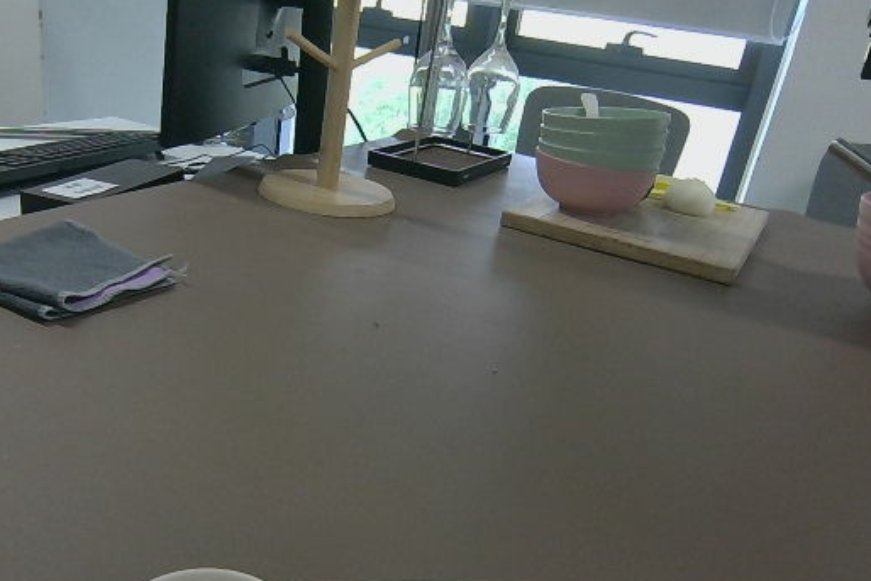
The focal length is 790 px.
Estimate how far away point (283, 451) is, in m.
0.396
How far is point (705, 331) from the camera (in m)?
0.622
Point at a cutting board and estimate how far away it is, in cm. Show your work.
Pixel: (709, 246)
Opposite edges: (504, 225), (753, 247)
Size in the image = √((753 - 504)² + (247 - 225)²) = 250 px
Physical size ≈ 25.9 cm
Depth = focal length · physical size / size in the image = 790 · 25.9 / 250 = 81.8 cm
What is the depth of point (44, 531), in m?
0.322
